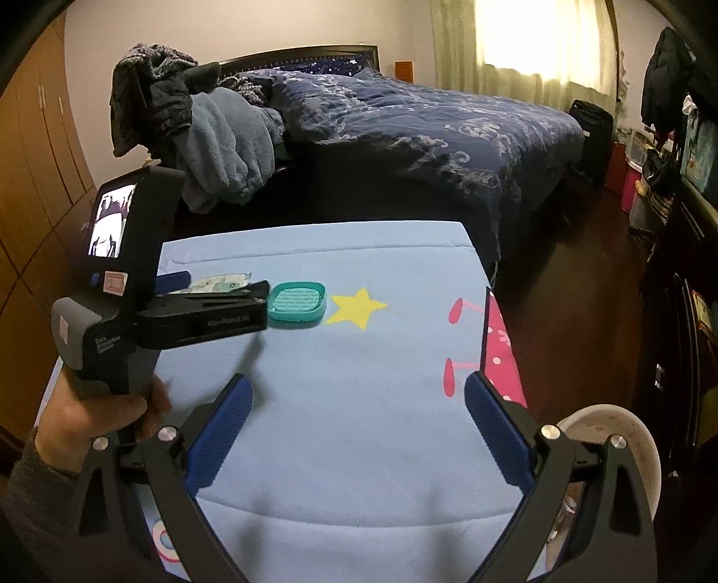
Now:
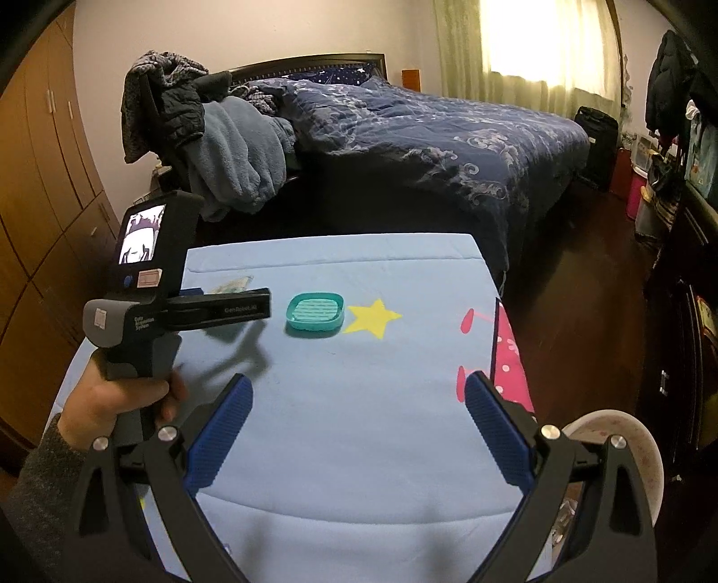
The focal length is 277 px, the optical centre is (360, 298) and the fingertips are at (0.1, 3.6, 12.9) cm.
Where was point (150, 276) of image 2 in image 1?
[115, 280]
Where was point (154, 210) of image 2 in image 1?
[124, 190]
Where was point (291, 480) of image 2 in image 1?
[287, 483]
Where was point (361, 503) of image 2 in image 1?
[354, 506]
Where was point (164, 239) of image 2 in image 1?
[133, 230]
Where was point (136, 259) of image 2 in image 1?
[104, 253]
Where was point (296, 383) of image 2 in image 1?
[281, 379]
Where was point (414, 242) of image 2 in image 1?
[403, 230]
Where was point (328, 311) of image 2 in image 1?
[310, 301]
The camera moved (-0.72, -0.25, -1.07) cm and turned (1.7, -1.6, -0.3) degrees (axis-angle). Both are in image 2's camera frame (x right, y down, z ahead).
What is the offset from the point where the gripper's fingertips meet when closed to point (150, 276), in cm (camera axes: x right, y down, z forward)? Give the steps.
Same point in image 1: (115, 280)
Lens distortion: too large to triangulate
Depth ≈ 13.8 cm
Right of the camera ≈ -13.3 cm
Down from the camera ≈ -1.4 cm
From the fingertips = (right, down, depth) − fingertips = (-13.3, -1.4, 13.8) − (0.1, 3.6, 12.9) = (-13.4, -5.0, 0.9) cm
Between the fingers? no
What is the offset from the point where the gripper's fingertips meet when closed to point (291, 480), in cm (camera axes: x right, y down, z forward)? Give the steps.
Same point in image 1: (287, 483)
Lens distortion: too large to triangulate
Depth ≈ 15.1 cm
Right of the camera ≈ -4.5 cm
Down from the camera ≈ 12.2 cm
From the fingertips = (right, down, depth) − fingertips = (-4.5, 12.2, 15.1) − (0.1, 3.6, 12.9) = (-4.6, 8.6, 2.2) cm
Between the fingers? no
